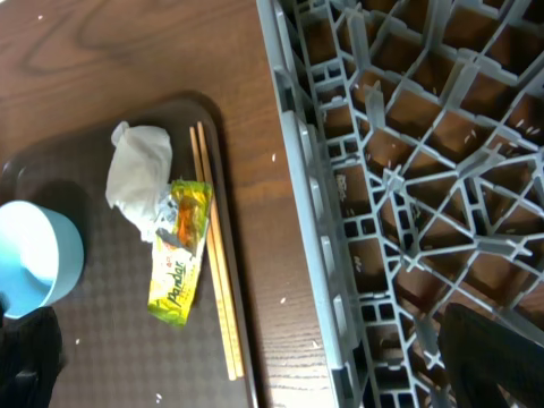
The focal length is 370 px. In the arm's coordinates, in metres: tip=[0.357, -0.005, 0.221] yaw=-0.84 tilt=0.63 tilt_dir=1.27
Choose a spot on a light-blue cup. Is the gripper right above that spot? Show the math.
Light-blue cup: pixel (24, 260)
Spot straight below the gripper: (331, 281)
Gap right in the picture ≈ -0.367 m
Gap up in the picture ≈ -0.001 m
Picture right, in the arm's axes = (cos(yaw), sin(yaw)) = (cos(-0.84), sin(-0.84)) = (0.667, -0.745)
Picture up, in the arm's axes = (-sin(yaw), cos(yaw)) = (0.745, 0.667)
Move = gap right × picture right + gap up × picture up = -0.367 × (0.667, -0.745) + (-0.001) × (0.745, 0.667) = (-0.246, 0.273) m
Goal = tip + move = (0.357, -0.005) + (-0.246, 0.273) = (0.111, 0.268) m
Distance to move = √((-0.246)² + 0.273²) = 0.367 m
Lined up (within 0.02 m)? 0.367 ≥ 0.02, so no
